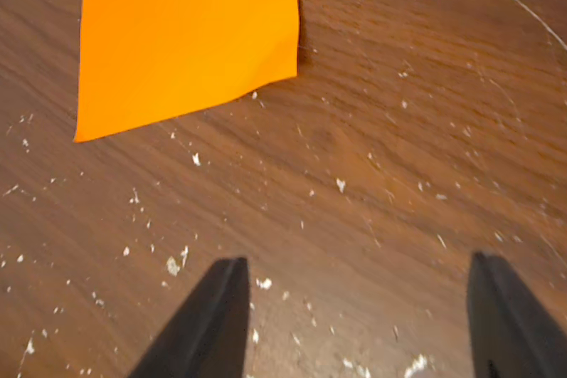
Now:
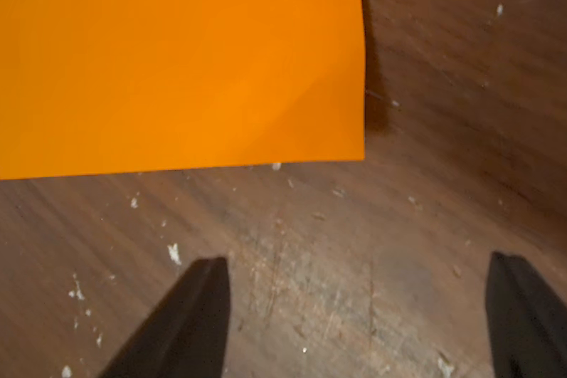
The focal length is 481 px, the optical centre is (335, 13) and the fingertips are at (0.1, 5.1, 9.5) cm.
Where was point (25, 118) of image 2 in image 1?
[106, 95]
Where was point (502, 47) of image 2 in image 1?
[364, 13]
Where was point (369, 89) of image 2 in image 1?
[301, 44]
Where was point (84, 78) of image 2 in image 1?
[144, 68]
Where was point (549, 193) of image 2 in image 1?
[386, 81]
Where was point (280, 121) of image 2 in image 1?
[255, 70]
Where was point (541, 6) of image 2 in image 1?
out of view
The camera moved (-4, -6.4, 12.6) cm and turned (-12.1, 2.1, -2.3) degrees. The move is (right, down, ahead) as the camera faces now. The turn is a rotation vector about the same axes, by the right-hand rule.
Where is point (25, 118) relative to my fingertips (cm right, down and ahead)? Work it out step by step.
In image 1: (106, 95)
Lens distortion: small
Corrected for the turn = (106, 95) rotated by (12.1, -2.1, 2.3) degrees = (86, -16)
Disparity in y = -16 − 118 = -134 px
Pixels from centre = -16 − 13 = -29 px
Depth = (focal length × move down − pixels from centre × move ahead) / disparity = (481 × (-6.4) − (-29) × 12.6) / (-134) = (-3078.4 − (-365.4)) / (-134) = -2713 / (-134) = 20.2 cm
Right of the camera ≈ -13.1 cm
Down from the camera ≈ 4.1 cm
From the fingertips = (right, down, depth) − fingertips = (-13.1, 4.1, 20.2) − (0.1, 5.1, 9.5) = (-13.2, -1.0, 10.7) cm
Is that point where the fingertips would close? no
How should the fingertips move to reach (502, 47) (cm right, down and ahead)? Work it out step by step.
In image 1: (364, 13)
Lens distortion: small
Corrected for the turn = (364, 13) rotated by (12.1, -2.1, 2.3) degrees = (349, -89)
Disparity in x = 349 − 502 = -153 px
Pixels from centre = 349 − 335 = 14 px
Depth = (focal length × move right − pixels from centre × move ahead) / disparity = (481 × (-4) − 14 × 12.6) / (-153) = (-1924 − 176.4) / (-153) = -2100.4 / (-153) = 13.7 cm
Right of the camera = (x − centre x) × depth / focal length = (502 − 335) × 13.7 / 481 = 4.8 cm
Down from the camera = (y − centre y) × depth / focal length = (47 − 13) × 13.7 / 481 = 1.0 cm
From the fingertips = (right, down, depth) − fingertips = (4.8, 1.0, 13.7) − (0.1, 5.1, 9.5) = (4.7, -4.1, 4.2) cm
Is that point where the fingertips would close? no
